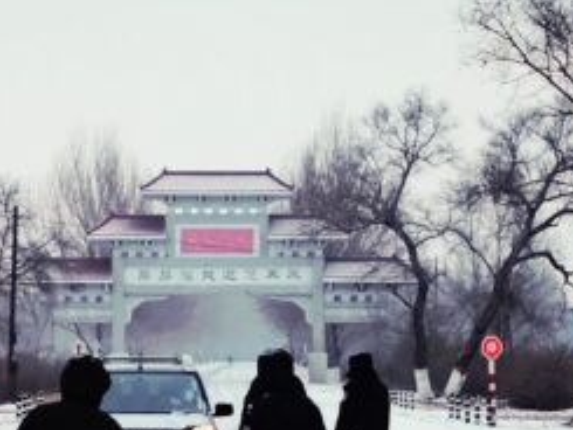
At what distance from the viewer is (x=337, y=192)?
5964 centimetres

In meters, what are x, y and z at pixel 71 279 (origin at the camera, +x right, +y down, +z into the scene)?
(-12.62, 3.77, 77.88)

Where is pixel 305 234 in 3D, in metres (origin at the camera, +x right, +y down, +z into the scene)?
(1.00, 1.09, 72.81)

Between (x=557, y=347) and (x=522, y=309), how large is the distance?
11.8 ft

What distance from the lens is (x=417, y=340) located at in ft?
188

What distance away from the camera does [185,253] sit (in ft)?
258

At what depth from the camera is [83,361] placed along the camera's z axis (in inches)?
299

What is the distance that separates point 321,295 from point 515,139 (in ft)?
95.6

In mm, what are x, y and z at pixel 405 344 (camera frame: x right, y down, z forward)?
(6493, 7091, 73069)

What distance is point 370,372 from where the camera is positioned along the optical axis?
537 inches

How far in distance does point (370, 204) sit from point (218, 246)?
23196 mm

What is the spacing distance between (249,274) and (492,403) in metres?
43.6

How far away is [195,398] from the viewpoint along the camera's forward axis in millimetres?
15128

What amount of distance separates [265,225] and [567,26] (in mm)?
53471

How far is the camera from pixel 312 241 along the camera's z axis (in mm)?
78007

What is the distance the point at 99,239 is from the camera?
253 ft

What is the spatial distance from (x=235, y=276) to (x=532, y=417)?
113 feet

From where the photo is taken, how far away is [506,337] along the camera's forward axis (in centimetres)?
7106
